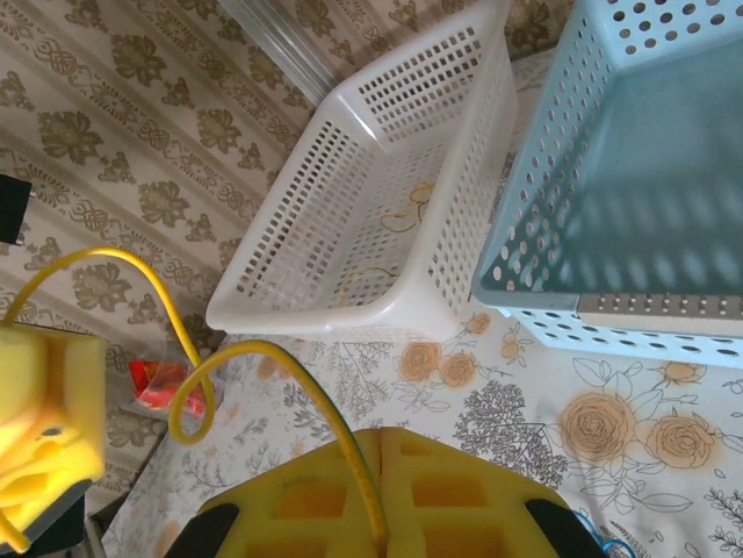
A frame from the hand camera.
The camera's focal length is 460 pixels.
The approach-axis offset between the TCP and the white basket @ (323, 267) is 41 centimeters.
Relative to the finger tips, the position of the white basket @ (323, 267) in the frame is higher.
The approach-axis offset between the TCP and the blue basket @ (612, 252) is 21 centimeters.
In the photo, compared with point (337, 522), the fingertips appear higher.
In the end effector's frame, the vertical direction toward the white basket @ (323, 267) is down.
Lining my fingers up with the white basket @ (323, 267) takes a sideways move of 6 centimeters to the left.
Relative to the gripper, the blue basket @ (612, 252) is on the right.
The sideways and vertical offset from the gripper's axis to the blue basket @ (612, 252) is 16 centimeters to the right and 4 centimeters down.
